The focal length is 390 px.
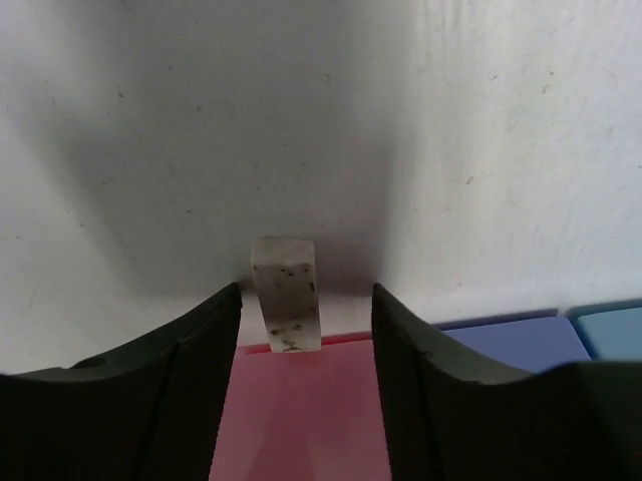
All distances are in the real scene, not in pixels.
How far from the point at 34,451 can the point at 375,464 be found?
0.114 metres

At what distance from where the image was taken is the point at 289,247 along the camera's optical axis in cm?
12.6

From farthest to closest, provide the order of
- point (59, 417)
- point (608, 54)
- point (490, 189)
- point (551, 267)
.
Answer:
point (551, 267)
point (490, 189)
point (608, 54)
point (59, 417)

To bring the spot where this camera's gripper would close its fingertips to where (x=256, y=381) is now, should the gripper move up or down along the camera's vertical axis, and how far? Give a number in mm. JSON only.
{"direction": "down", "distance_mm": 40}

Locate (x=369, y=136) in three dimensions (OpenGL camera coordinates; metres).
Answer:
(0.013, 0.029, -0.104)

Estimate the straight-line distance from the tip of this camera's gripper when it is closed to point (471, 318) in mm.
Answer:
73

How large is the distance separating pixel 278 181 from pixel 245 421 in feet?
0.323

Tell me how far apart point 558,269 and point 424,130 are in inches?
3.23

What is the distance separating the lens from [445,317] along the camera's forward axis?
164 mm

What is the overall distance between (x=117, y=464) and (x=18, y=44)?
0.296 ft

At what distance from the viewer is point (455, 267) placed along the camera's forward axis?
14.1 cm

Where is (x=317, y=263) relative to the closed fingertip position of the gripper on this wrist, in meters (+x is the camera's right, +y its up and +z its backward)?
(0.005, 0.011, 0.011)

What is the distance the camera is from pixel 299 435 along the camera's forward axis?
146 mm

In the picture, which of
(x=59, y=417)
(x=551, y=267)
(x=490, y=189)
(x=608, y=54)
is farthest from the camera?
(x=551, y=267)

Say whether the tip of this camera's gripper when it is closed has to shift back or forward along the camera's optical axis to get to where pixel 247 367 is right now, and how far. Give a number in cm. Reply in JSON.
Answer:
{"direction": "forward", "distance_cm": 2.2}

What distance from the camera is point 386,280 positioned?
0.478 feet

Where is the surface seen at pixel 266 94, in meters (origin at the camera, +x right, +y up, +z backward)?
(-0.013, 0.037, -0.095)

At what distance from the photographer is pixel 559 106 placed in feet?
0.325

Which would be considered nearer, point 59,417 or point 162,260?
point 59,417

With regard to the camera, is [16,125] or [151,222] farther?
[151,222]

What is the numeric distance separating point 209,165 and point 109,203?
0.035 meters

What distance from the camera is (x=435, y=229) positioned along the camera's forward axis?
5.05 inches

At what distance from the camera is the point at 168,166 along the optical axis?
0.109m

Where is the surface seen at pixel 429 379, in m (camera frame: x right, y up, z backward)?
(0.021, -0.025, -0.074)

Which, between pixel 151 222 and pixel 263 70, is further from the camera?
pixel 151 222

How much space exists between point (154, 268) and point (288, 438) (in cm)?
8.0

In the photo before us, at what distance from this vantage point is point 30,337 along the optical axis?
0.555 ft
